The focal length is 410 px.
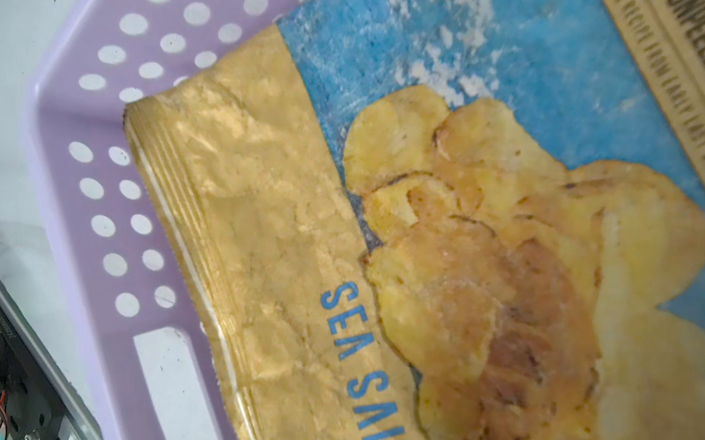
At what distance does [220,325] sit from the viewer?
14.1 cm

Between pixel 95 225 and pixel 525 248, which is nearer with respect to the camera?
pixel 525 248

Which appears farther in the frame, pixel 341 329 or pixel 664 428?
pixel 341 329

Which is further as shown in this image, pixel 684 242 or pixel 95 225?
pixel 95 225

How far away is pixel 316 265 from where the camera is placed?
132 mm

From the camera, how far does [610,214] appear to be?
0.328 ft

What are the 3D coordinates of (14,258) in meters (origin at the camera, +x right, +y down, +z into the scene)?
(-0.290, 0.031, 0.330)

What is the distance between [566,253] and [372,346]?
0.191 feet

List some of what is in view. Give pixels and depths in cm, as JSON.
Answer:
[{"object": "tan-and-blue sea-salt chip bag", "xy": [520, 266], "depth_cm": 10.7}]

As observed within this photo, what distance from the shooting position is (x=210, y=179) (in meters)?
0.148

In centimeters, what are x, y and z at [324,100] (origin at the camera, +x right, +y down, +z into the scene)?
(-1.0, -3.6, 13.7)

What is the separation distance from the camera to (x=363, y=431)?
0.120 meters

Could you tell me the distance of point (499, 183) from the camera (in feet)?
0.365

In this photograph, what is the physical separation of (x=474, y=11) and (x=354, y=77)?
38 millimetres

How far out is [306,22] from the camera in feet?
0.474

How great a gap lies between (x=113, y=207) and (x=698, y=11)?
18.0 centimetres

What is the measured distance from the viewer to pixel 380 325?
122mm

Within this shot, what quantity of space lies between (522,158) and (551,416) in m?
0.062
